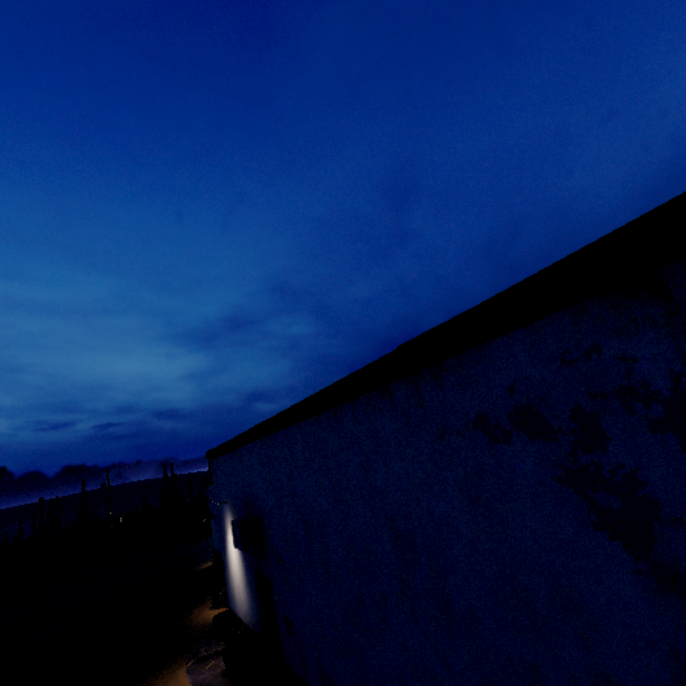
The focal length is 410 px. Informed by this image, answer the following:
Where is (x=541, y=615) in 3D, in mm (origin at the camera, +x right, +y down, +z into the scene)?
(1339, 1842, 2684)

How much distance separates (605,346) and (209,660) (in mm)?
12100

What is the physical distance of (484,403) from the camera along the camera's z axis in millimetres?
3043

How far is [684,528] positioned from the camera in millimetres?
1956

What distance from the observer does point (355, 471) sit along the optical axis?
4814 mm

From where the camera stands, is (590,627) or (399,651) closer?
(590,627)

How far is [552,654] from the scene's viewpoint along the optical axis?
2628 mm

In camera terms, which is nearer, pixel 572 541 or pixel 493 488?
pixel 572 541

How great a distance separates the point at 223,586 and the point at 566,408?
17.6 meters

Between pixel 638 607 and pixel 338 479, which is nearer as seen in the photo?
pixel 638 607

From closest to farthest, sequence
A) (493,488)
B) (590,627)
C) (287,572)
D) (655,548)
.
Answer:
(655,548), (590,627), (493,488), (287,572)

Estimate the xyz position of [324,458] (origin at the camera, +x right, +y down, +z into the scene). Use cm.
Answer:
(-24, 158, 554)

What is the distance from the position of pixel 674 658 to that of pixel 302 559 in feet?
17.4

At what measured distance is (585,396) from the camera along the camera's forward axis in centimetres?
237

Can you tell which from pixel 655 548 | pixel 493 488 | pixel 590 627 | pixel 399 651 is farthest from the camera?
pixel 399 651

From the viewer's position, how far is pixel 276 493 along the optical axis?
735 cm

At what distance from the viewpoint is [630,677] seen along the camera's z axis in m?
2.20

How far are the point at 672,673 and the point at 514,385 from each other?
1.69 m

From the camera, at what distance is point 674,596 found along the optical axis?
1999 millimetres

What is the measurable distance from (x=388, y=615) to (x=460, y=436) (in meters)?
2.44

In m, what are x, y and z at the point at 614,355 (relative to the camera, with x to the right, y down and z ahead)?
(1.49, 0.08, 2.22)

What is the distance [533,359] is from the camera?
8.72ft

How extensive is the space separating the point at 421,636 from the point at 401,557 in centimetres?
70
